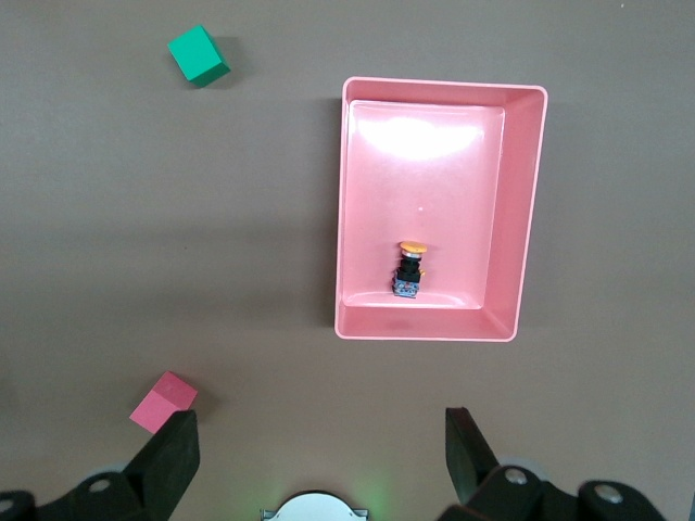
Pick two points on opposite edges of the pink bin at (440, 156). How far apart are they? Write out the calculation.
Actual size ~ 32.6 cm
Edge pixels: (434, 338), (445, 82)
Size in the image = sqrt((445 - 434)**2 + (338 - 82)**2) = 256 px
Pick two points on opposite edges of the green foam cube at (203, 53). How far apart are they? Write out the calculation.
Actual size ~ 5.1 cm
Edge pixels: (181, 67), (216, 46)
Size in the image = sqrt((216 - 181)**2 + (67 - 46)**2) = 41 px
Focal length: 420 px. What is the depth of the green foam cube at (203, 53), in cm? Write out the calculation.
Distance = focal length * actual size / size in the image = 420 * 5.1 / 41 = 52.2 cm
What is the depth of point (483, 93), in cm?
52.5
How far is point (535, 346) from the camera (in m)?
0.674
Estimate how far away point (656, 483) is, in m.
0.747
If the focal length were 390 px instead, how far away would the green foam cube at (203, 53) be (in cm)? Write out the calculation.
Distance = focal length * actual size / size in the image = 390 * 5.1 / 41 = 48.5 cm
